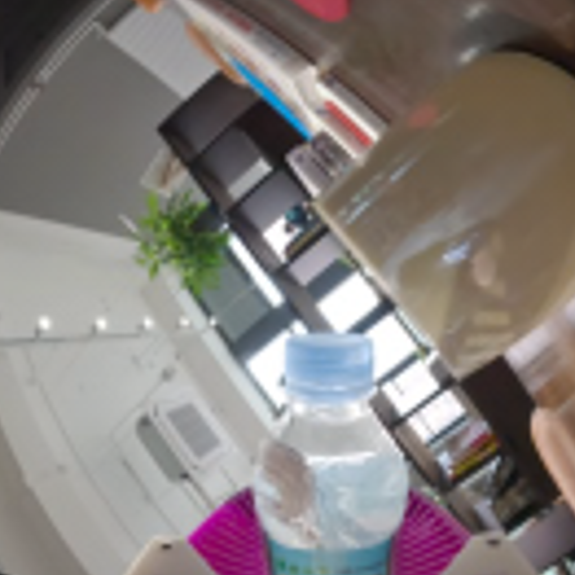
Input: Which is the far one, the point at <182, 524> or the point at <423, 24>?
Output: the point at <182, 524>
Input: Give me the depth of the point at <208, 419>.
Output: 3.92 m
Input: The point at <204, 318> vs the point at <546, 72>: is the first one nearer the camera?
Output: nope
Input: Which is farther from the spot the photo was taken from, the point at <50, 147> or the point at <322, 173>?
Output: the point at <50, 147>
Input: Roughly how far is the point at <546, 72> from the point at <204, 318> in the actual scene?
Output: 7.03 m
Input: Distance from the point at <50, 147> to the point at <182, 524>?
Output: 4.33 m
